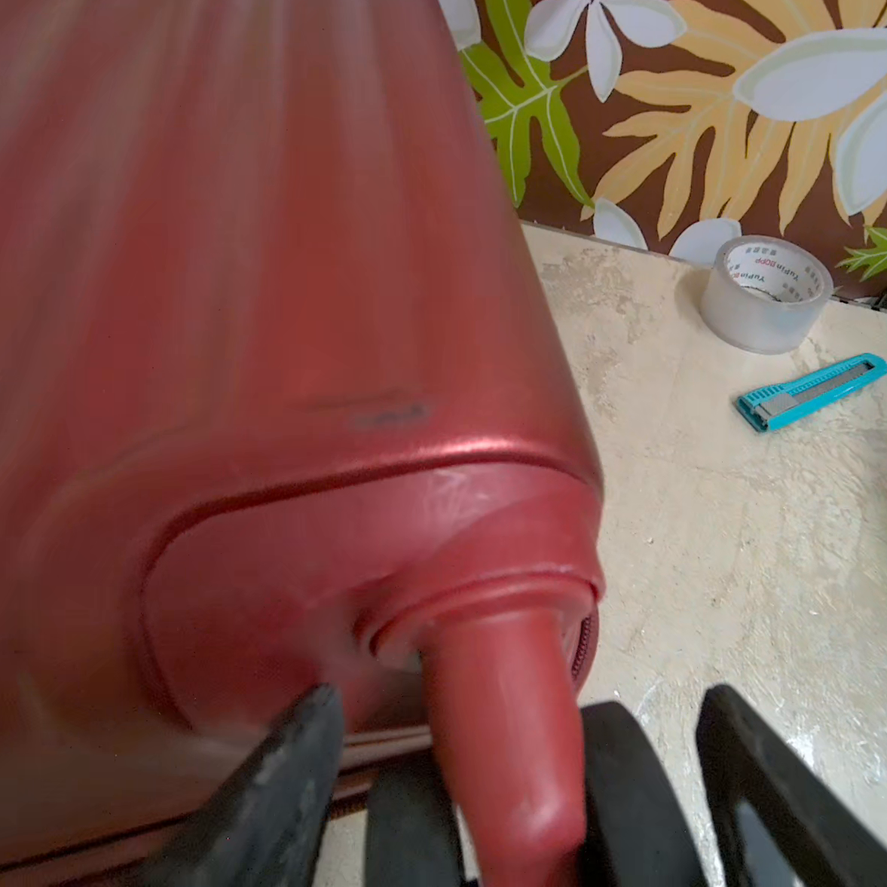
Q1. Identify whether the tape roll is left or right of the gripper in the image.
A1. right

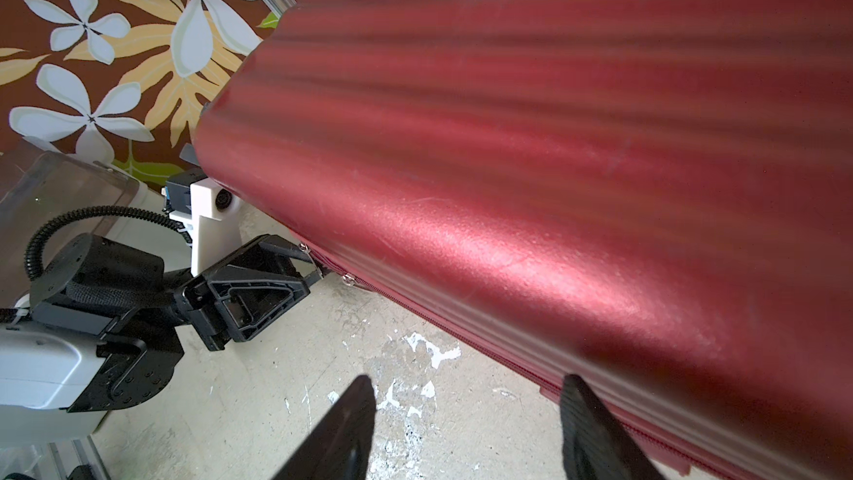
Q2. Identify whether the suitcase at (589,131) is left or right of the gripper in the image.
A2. right

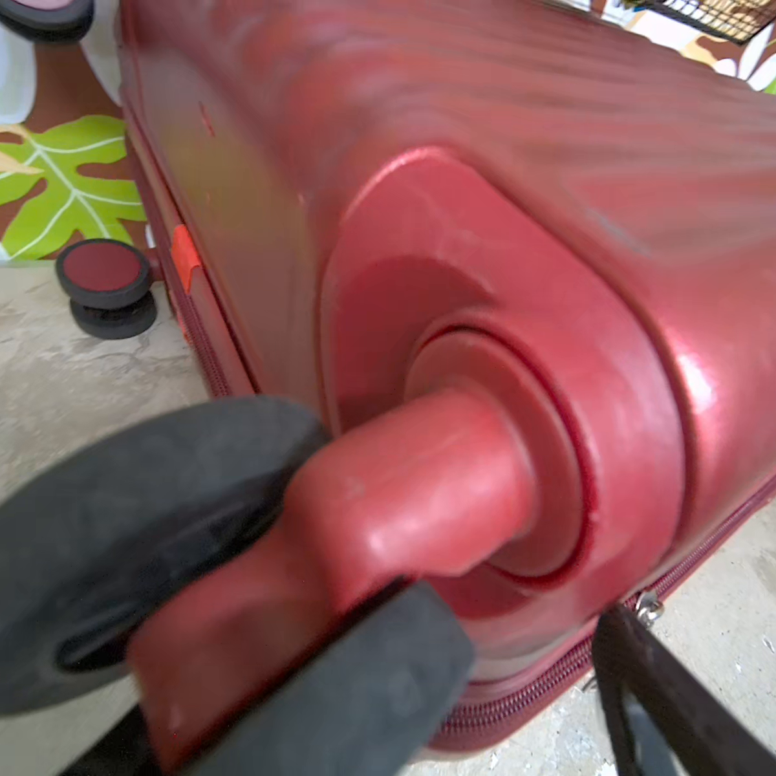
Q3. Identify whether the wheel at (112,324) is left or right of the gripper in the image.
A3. left

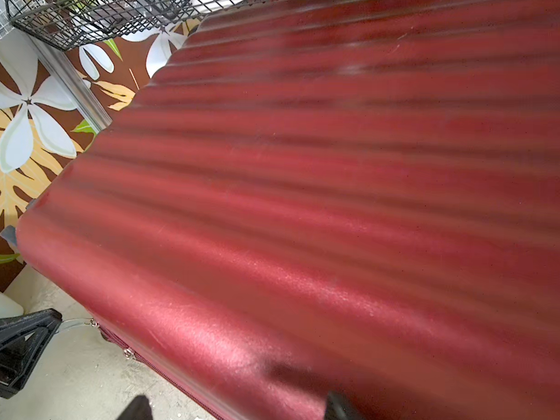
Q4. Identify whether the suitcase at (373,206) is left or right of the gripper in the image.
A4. right

